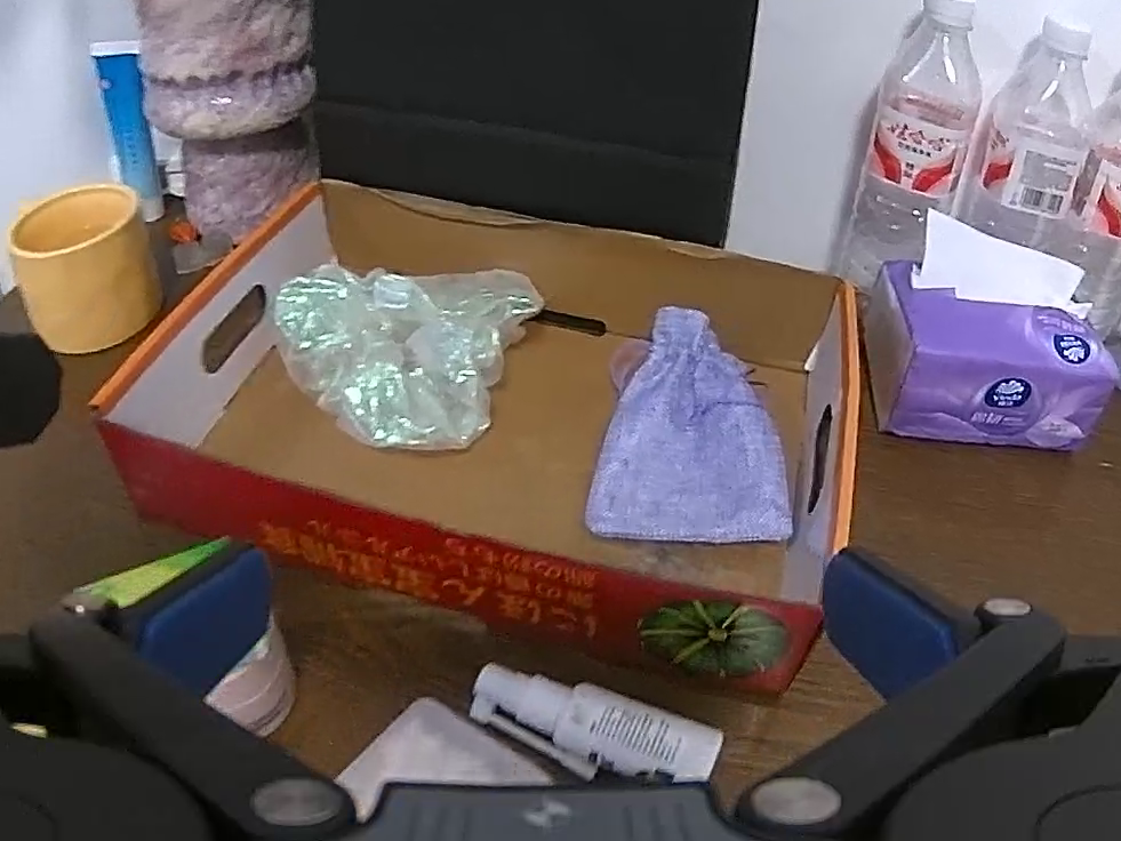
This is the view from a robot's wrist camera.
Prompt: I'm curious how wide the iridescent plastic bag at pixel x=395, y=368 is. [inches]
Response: 4.8 in

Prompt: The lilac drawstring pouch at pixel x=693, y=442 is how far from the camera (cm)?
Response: 42.2 cm

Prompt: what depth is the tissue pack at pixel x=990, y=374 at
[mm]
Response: 422 mm

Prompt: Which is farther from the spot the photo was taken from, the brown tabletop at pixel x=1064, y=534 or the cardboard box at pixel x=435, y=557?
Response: the brown tabletop

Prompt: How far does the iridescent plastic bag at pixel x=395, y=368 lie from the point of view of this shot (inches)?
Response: 16.7 in

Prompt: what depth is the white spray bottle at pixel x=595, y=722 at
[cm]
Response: 29.6 cm

